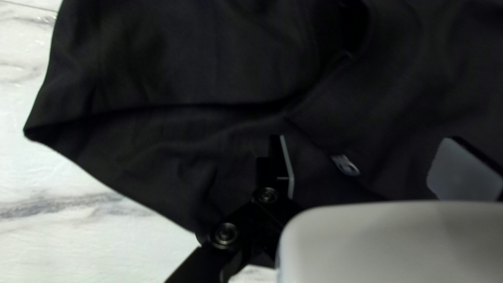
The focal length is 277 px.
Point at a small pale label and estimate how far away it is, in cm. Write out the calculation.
Position in the image: (346, 164)
Edges: (335, 154), (356, 175)
Apparent size = sqrt((356 - 335)**2 + (175 - 154)**2) = 30 px
True size ~ 2.1 cm
Distance = focal length * true size / apparent size = 277 * 2.1 / 30 = 19.4 cm
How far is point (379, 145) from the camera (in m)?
0.18
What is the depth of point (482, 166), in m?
0.12
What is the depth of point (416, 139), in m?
0.19
